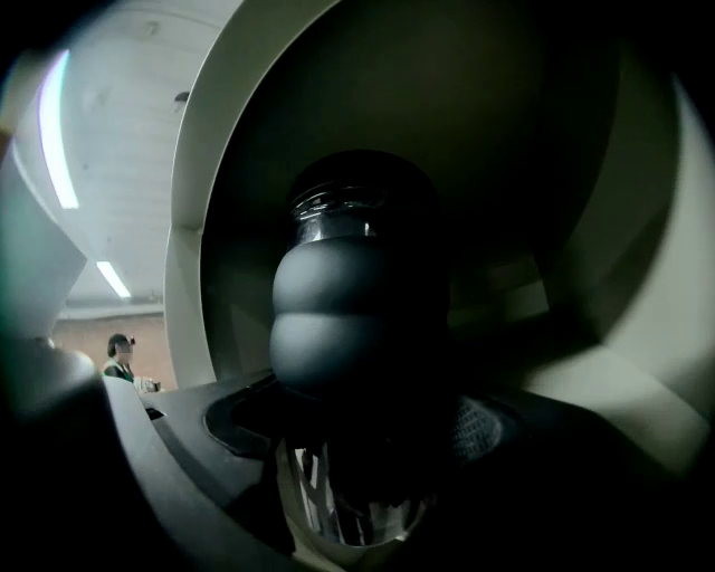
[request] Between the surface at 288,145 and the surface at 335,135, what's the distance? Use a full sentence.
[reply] The segment joining the surface at 288,145 and the surface at 335,135 has a length of 25 mm.
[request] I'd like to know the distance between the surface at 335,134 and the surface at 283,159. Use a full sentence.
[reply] The 3D distance between the surface at 335,134 and the surface at 283,159 comes to 31 mm.
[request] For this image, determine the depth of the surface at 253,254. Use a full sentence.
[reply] The z-distance from the camera to the surface at 253,254 is 119 mm.
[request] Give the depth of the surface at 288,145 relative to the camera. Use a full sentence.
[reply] The distance from the camera to the surface at 288,145 is 68 mm.
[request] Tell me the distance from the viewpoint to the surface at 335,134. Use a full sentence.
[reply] The z-distance from the camera to the surface at 335,134 is 69 mm.
